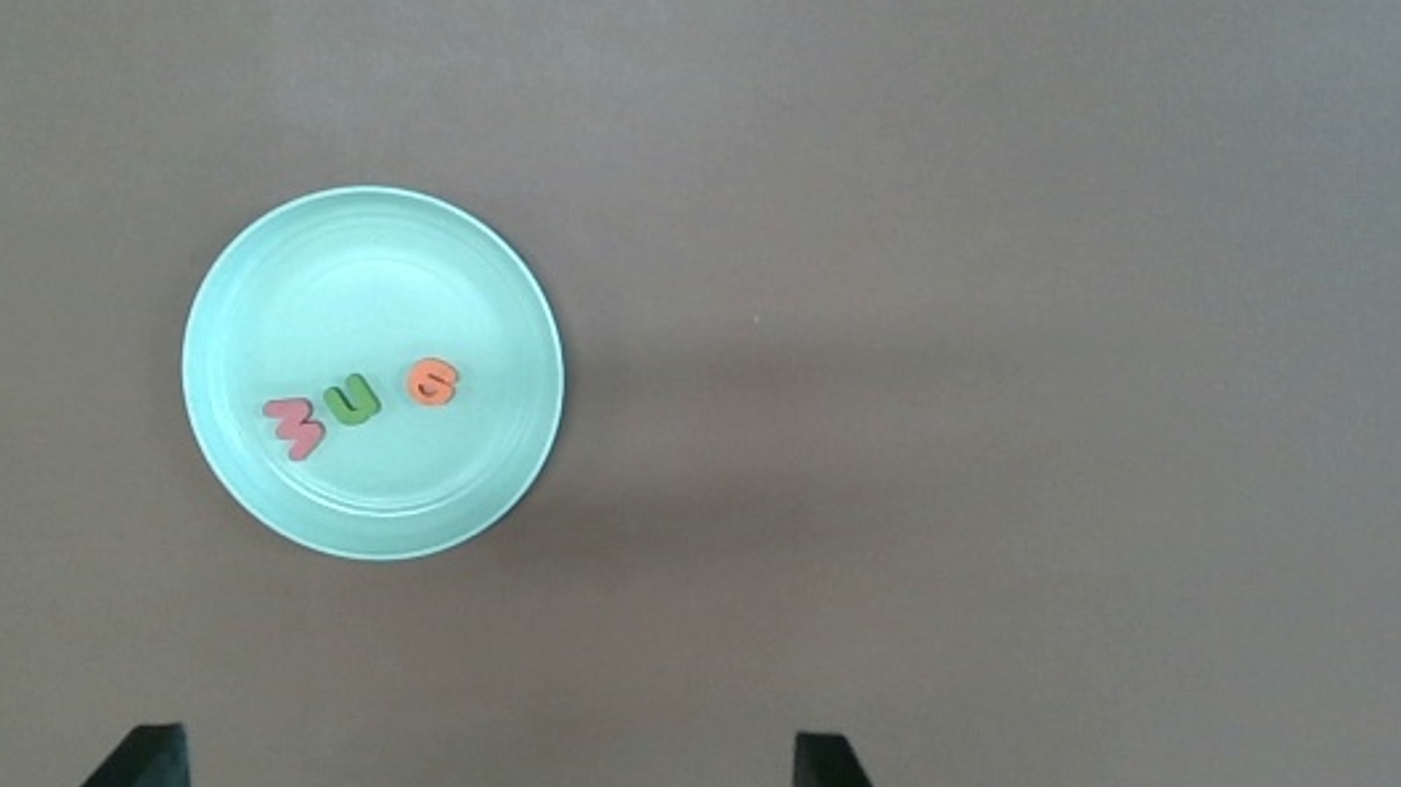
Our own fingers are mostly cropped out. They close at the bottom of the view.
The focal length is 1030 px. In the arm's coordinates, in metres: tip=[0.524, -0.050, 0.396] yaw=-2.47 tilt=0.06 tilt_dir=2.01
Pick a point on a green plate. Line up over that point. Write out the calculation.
Green plate: at (374, 268)
Where the gripper would land: (550, 367)
Offset right in the image ~ -0.093 m
Offset up in the image ~ 0.052 m
Image right, in the arm's axes = (cos(yaw), sin(yaw)) = (cos(-2.47), sin(-2.47)) = (-0.783, -0.622)
Image up, in the arm's axes = (-sin(yaw), cos(yaw)) = (0.622, -0.783)
Move = offset right * image right + offset up * image up = -0.093 * (-0.783, -0.622) + 0.052 * (0.622, -0.783) = (0.105, 0.017) m
Target = tip + move = (0.524, -0.050) + (0.105, 0.017) = (0.629, -0.033) m
Length of the move = sqrt(0.105**2 + 0.017**2) = 0.106 m
Lined up before the move (within 0.02 m)? 0.106 >= 0.02, so no
